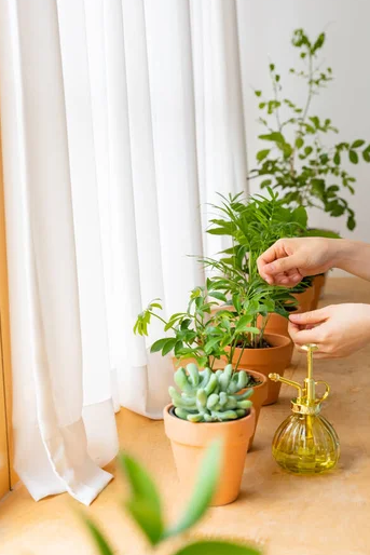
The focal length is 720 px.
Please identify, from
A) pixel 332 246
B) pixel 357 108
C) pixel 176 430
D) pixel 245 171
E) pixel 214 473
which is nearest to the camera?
pixel 214 473

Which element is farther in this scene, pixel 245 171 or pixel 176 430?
pixel 245 171

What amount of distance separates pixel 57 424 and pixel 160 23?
1017mm

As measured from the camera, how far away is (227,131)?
237 cm

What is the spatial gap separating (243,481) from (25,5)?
80 centimetres

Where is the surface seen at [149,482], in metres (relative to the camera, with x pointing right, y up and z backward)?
(-0.01, -0.08, -0.28)

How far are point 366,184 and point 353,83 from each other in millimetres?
415

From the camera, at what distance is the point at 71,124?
122cm

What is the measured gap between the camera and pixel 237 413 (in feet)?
3.53

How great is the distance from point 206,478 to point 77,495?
924mm

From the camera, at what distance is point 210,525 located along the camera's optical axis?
3.40 feet

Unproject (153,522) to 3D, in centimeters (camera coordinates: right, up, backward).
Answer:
(-1, -9, -26)

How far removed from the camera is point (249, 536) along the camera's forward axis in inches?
39.3

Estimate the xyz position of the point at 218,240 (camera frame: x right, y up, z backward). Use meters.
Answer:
(0.11, 0.12, -2.34)

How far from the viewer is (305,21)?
2.96m

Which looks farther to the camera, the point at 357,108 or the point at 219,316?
the point at 357,108

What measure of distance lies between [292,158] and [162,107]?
110cm

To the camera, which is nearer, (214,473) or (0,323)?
(214,473)

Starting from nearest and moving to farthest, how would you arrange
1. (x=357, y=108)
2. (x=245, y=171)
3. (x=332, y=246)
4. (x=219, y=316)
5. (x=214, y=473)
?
1. (x=214, y=473)
2. (x=219, y=316)
3. (x=332, y=246)
4. (x=245, y=171)
5. (x=357, y=108)

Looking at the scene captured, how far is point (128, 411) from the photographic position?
1.56m

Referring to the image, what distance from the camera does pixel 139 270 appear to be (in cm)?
153

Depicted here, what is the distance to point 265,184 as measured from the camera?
2.45 m

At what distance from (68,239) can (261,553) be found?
2.95 ft
